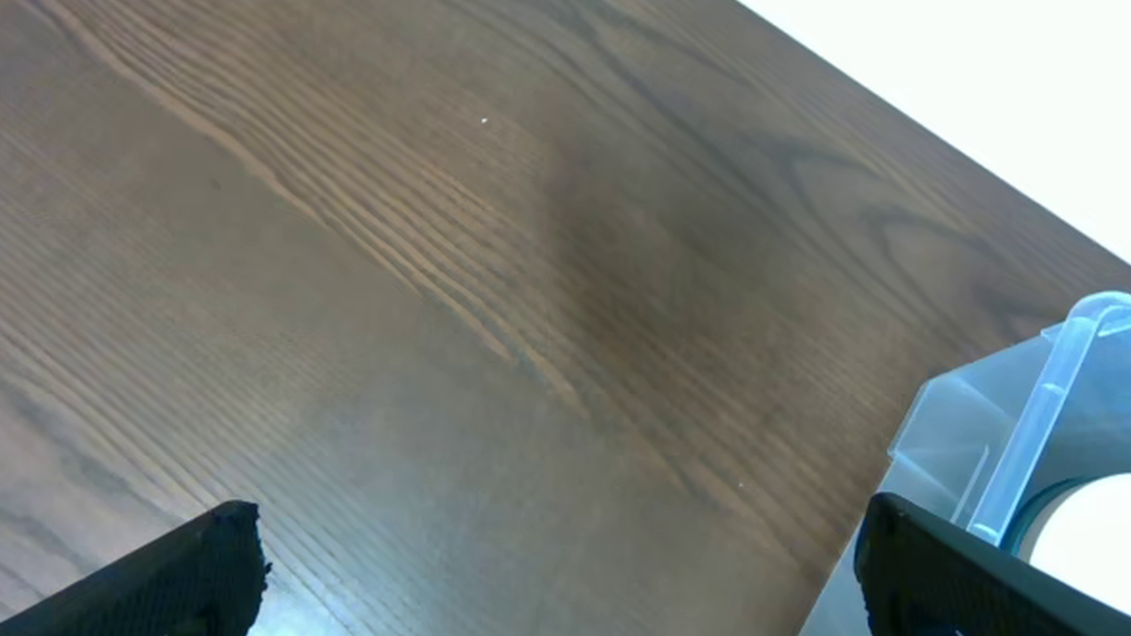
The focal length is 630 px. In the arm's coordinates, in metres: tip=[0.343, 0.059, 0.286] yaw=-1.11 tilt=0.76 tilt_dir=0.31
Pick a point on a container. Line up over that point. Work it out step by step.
Container: at (1035, 417)
Spot straight below the gripper: (470, 506)
Error right in the image ≈ 0.255 m
Error up in the image ≈ 0.044 m
Image right, in the arm's axes = (cos(yaw), sin(yaw)) = (cos(-1.11), sin(-1.11)) = (0.445, -0.896)
Image up, in the arm's axes = (-sin(yaw), cos(yaw)) = (0.896, 0.445)
Move = error right · image right + error up · image up = 0.255 · (0.445, -0.896) + 0.044 · (0.896, 0.445) = (0.153, -0.209) m
New position = tip + move = (0.343, 0.059) + (0.153, -0.209) = (0.496, -0.150) m
Distance to move = √(0.153² + (-0.209)²) = 0.259 m
Lined up to begin with (within 0.02 m)? 0.259 ≥ 0.02, so no
